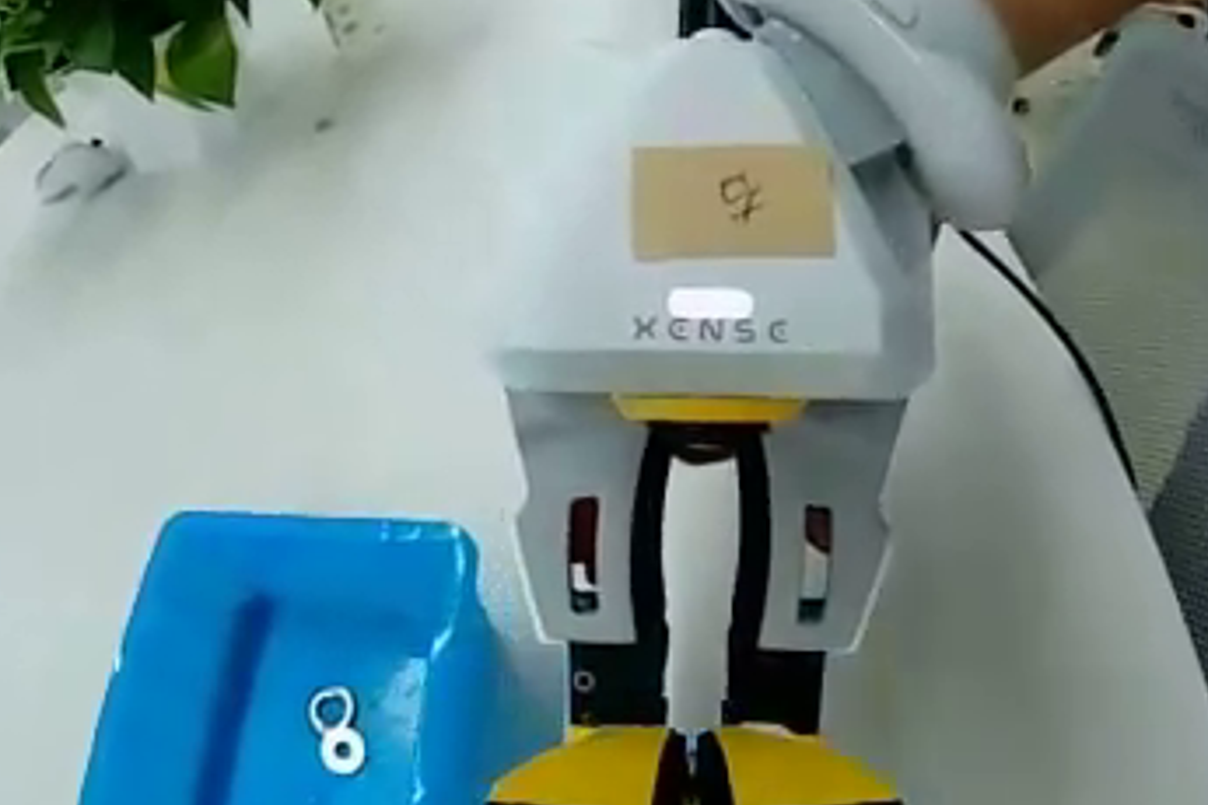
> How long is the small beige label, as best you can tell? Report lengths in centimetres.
2.5cm
